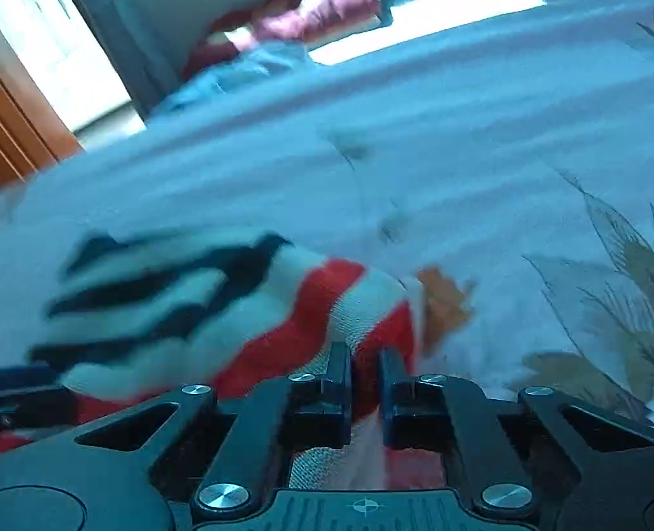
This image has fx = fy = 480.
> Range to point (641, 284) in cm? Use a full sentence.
From where the picture was taken, point (641, 284) is about 16.7 cm away.
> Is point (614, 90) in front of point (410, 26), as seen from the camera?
Yes.
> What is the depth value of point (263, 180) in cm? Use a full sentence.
The camera sees point (263, 180) at a depth of 33.1 cm.
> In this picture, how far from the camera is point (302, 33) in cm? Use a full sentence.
The depth of point (302, 33) is 120.8 cm.
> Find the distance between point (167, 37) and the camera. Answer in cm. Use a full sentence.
The scene depth at point (167, 37) is 176.7 cm.
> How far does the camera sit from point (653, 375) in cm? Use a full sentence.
The image puts point (653, 375) at a depth of 14.4 cm.
